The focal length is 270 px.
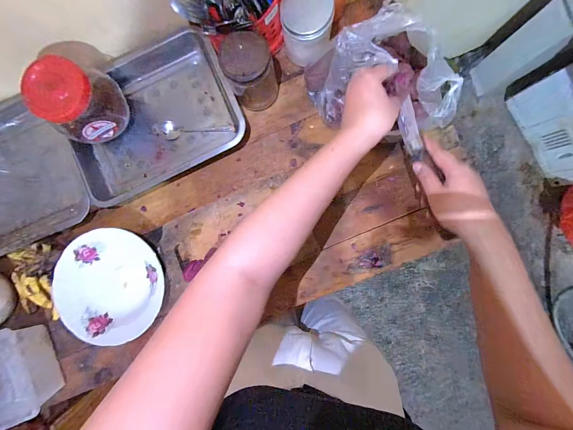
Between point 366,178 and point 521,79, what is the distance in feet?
3.459

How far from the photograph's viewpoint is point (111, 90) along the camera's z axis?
1.608ft

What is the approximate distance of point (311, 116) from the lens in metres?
0.537

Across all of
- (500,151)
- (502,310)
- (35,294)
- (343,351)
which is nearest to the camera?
(502,310)

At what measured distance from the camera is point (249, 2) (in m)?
0.403

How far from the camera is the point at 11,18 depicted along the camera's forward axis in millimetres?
613

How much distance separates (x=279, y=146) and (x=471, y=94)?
3.779 feet

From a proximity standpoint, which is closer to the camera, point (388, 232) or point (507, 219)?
point (388, 232)

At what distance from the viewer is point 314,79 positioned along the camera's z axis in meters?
0.508

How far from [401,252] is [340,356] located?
224mm

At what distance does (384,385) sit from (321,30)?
1.880ft

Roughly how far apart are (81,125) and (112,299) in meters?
0.333

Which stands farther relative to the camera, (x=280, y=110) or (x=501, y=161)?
(x=501, y=161)

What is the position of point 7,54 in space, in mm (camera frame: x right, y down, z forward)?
(-644, -369, 617)

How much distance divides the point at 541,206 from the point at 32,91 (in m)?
1.738

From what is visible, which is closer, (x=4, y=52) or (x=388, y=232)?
(x=388, y=232)

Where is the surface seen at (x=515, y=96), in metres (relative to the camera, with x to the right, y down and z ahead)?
(0.956, -0.494, 1.116)

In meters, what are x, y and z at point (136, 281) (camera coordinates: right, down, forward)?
(-0.304, 0.134, 0.543)

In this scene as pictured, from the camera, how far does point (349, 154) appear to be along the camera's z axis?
30.8cm

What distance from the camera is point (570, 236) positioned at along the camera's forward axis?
109.2cm

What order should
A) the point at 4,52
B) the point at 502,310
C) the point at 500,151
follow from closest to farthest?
the point at 502,310 < the point at 4,52 < the point at 500,151

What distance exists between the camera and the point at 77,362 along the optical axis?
0.539 metres

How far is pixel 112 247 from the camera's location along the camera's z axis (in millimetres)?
535
